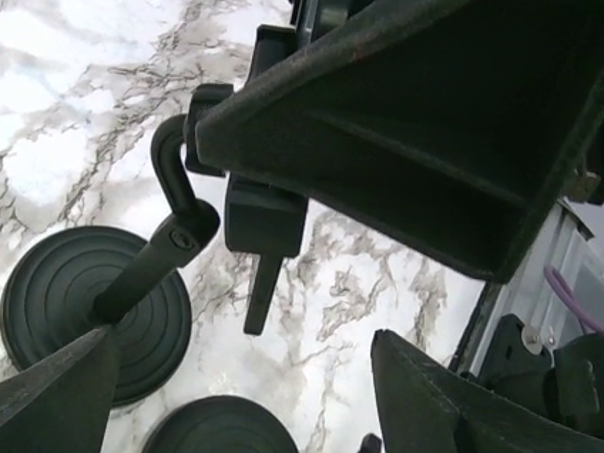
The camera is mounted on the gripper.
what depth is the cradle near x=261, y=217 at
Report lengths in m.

About 0.155 metres.

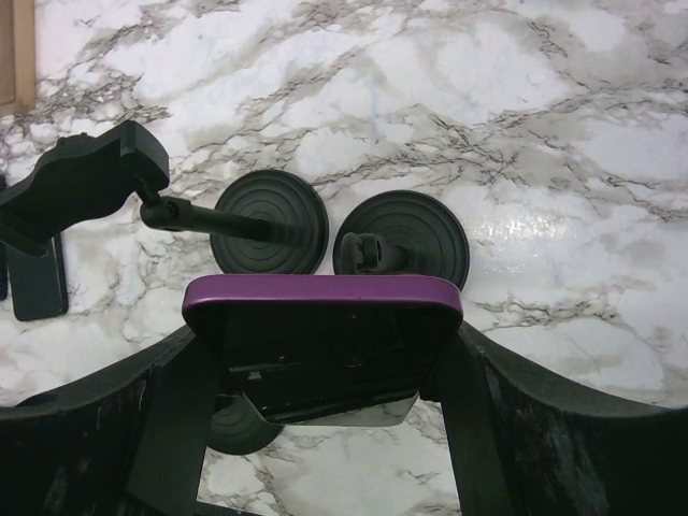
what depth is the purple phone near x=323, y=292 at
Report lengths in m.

About 0.098 metres.

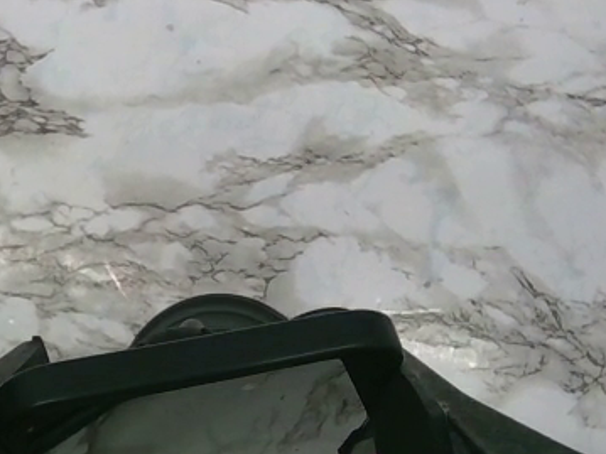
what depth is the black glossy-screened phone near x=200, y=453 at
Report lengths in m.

About 0.141 metres.

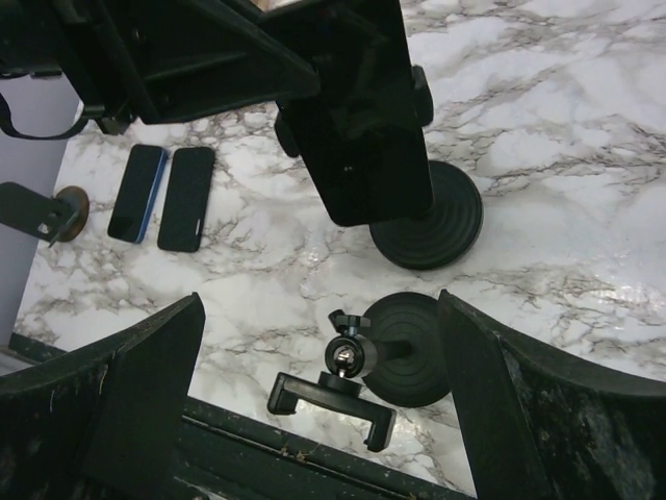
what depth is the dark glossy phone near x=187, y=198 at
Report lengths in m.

About 0.556 metres.

